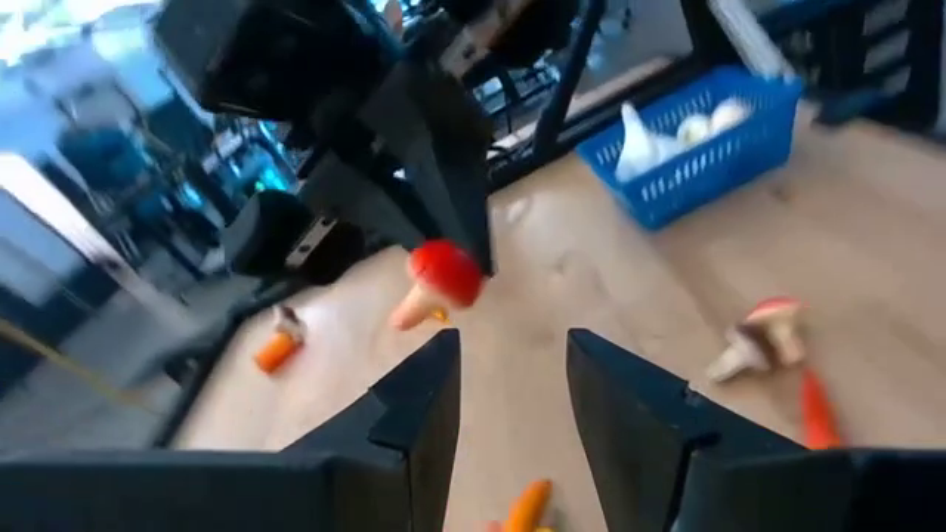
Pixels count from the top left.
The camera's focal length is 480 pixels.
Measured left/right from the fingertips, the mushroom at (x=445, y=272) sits 2.0 centimeters to the left.
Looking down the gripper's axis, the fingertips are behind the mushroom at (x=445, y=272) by 4.7 centimeters.
